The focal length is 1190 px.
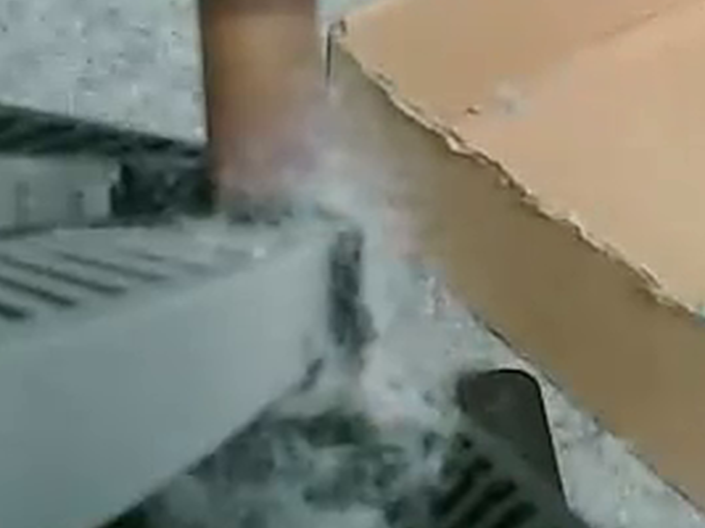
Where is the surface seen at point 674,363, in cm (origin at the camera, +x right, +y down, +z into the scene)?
(6.9, 2.1, 25.8)

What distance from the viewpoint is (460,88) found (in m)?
0.359

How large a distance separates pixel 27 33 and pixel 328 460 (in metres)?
0.298

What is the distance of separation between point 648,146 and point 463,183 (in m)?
0.096

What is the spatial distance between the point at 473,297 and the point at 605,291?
0.156 feet

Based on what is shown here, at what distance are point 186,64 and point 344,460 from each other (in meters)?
0.278

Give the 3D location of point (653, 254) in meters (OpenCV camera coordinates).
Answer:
(0.083, -0.003, 0.329)

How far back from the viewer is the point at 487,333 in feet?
1.003

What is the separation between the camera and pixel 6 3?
0.391 m

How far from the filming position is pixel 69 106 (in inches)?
13.95

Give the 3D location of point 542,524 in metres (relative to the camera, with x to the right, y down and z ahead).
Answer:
(0.017, 0.023, 0.106)

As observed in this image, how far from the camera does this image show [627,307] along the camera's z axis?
26.2 cm

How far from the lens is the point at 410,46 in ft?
1.089

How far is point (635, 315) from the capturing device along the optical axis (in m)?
0.262

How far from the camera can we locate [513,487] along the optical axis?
11.1 centimetres

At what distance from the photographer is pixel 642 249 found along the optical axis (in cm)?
32.9

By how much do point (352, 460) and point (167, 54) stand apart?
0.929ft
